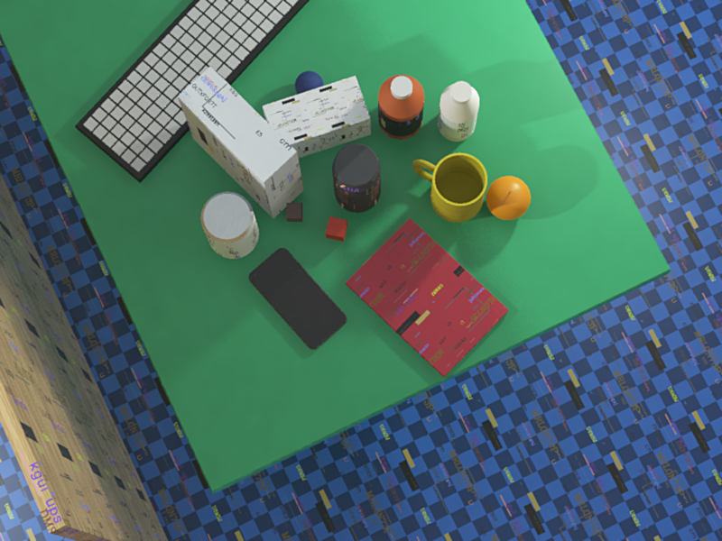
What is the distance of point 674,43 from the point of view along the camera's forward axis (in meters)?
3.124

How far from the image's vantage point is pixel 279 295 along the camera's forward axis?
2358mm

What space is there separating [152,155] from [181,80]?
12.2cm

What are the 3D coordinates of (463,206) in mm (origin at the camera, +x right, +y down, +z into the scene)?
(144, -91, 2295)

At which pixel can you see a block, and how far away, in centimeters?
[294,212], 236.9 centimeters

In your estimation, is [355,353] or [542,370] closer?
[355,353]

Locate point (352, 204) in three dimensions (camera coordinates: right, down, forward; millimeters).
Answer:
(-12, -95, 2340)

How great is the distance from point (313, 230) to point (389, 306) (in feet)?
0.526

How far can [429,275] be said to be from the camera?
7.740 ft

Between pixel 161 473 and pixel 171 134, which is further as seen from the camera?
pixel 161 473

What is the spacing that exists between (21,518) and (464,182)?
1.106m

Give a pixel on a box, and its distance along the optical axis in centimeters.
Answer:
(242, 142), 220.8 centimeters

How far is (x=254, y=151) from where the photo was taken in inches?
86.82

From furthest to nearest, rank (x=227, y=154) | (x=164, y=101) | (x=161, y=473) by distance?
(x=161, y=473) → (x=164, y=101) → (x=227, y=154)

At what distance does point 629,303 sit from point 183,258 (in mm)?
992

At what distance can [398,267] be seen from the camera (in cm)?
236.2

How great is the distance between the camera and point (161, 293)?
2.369 metres

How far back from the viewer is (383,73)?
243.7cm

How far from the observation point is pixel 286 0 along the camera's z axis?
2.446 metres
